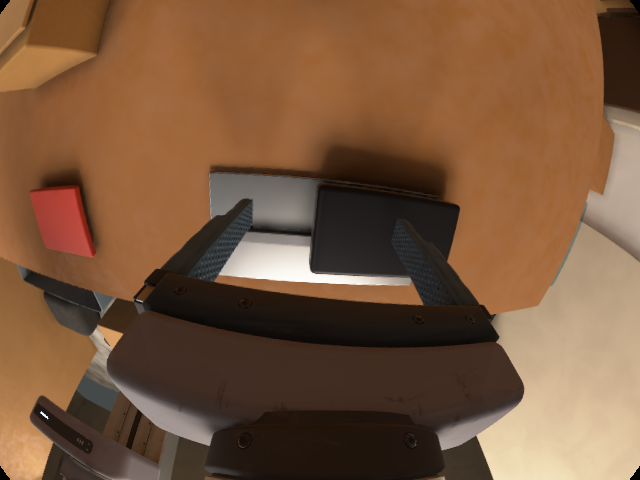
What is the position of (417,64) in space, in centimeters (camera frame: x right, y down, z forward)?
(10.2, -18.4, 18.5)

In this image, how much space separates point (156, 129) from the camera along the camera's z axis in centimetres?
19.5

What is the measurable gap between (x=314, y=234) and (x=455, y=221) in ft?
0.509

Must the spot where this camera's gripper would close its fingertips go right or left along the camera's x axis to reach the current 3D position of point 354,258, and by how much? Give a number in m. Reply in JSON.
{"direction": "right", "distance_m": 0.030}

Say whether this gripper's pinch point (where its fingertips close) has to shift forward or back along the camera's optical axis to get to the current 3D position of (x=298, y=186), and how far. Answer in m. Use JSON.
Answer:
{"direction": "forward", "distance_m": 0.028}

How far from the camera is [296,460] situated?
2.7 cm

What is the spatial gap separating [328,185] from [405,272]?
0.124 metres

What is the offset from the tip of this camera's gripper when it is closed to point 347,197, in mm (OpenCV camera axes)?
(21, -21, 4)

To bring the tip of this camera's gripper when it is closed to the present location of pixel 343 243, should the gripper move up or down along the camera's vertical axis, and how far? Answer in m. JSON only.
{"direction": "down", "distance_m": 0.021}

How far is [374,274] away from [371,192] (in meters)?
0.085

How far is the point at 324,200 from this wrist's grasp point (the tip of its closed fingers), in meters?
0.019

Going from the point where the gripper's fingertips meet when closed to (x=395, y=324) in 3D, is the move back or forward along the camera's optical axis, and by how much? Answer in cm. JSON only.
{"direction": "back", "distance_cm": 13.6}

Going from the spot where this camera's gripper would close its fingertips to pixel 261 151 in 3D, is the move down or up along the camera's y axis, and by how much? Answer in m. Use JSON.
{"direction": "up", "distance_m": 0.072}

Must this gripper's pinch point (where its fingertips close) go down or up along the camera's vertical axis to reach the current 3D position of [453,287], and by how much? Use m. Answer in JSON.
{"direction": "down", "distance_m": 0.043}

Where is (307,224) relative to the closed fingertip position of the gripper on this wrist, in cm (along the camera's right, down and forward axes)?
(-1.8, 0.0, 4.8)

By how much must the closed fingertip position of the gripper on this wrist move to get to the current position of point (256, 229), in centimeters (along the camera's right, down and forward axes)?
(-7.3, 0.6, 4.1)

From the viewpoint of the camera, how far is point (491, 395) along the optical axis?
44 millimetres

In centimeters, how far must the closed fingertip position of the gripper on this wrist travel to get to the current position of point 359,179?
6.9

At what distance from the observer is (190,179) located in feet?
0.741

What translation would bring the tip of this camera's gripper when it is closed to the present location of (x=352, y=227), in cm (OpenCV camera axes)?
(2.7, 0.5, 1.4)
